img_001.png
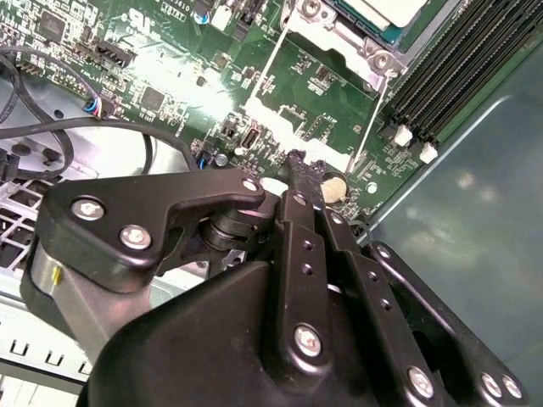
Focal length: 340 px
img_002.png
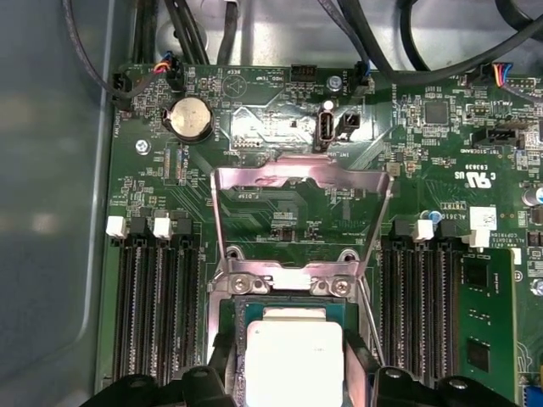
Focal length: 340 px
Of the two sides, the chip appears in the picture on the right.
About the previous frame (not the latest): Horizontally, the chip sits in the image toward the left.
